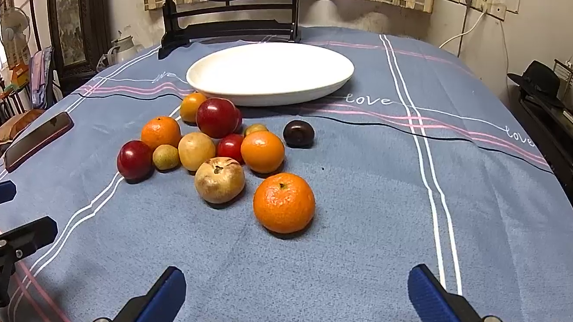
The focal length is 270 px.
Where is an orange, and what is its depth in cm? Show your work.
Location: (283, 201)
Edge pixels: (254, 210), (314, 196)
Size in pixels = √((314 - 254)² + (210 - 196)²) = 62 px
True size ≈ 4.3 cm
Depth = focal length × true size / size in pixels = 270 × 4.3 / 62 = 18.7 cm
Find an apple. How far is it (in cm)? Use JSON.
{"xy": [215, 116], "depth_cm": 23.5}
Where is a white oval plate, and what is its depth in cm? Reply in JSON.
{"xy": [273, 73], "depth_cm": 40.7}
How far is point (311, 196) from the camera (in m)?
0.19
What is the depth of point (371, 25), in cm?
102.5
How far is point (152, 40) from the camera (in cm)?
122.4
